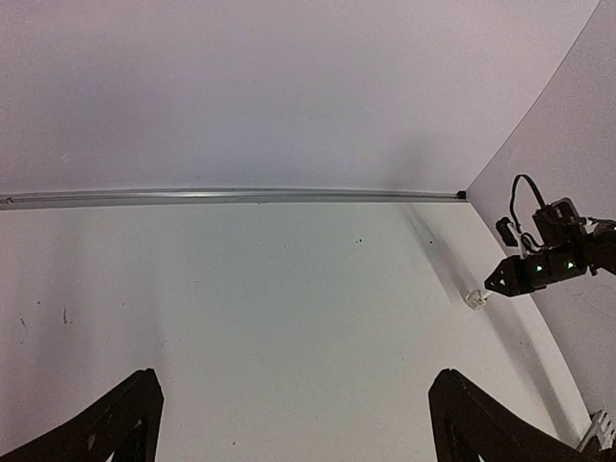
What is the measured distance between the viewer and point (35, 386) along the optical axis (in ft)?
0.863

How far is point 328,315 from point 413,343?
0.499 feet

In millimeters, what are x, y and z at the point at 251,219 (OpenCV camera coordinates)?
(-81, -8, 549)

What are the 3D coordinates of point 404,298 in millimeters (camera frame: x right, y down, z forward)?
(183, 129, 544)

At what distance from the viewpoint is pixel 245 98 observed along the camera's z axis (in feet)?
1.518

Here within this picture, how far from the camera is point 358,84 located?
19.73 inches

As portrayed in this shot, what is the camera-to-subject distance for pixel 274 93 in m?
0.471

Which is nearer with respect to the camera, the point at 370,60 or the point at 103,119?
the point at 103,119

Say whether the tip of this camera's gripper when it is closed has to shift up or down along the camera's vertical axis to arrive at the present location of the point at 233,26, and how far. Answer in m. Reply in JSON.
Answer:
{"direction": "up", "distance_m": 0.308}

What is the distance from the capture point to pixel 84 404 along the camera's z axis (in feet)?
0.912

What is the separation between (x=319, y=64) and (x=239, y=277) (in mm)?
338

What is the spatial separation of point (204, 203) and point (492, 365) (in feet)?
1.980

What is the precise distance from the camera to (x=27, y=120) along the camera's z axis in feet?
1.129

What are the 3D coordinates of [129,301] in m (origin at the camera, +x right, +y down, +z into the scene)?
(-0.223, 0.101, 0.383)

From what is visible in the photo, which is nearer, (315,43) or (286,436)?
(286,436)

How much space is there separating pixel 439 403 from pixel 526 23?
0.720m

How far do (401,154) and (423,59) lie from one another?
23.3 centimetres

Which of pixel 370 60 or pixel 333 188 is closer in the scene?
pixel 370 60

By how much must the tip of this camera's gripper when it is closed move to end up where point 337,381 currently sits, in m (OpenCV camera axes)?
(0.050, 0.159, 0.312)

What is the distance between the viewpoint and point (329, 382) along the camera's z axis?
15.85 inches

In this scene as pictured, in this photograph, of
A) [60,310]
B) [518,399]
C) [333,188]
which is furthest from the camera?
[333,188]

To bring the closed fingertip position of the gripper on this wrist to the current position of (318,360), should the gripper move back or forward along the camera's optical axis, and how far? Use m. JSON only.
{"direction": "forward", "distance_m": 0.325}

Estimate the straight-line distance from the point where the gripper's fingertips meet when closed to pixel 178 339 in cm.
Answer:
33.4

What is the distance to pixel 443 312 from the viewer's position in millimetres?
551

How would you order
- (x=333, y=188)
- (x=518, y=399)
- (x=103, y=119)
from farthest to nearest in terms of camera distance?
1. (x=333, y=188)
2. (x=518, y=399)
3. (x=103, y=119)

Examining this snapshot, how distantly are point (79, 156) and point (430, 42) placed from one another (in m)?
0.602

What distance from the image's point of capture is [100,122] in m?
0.403
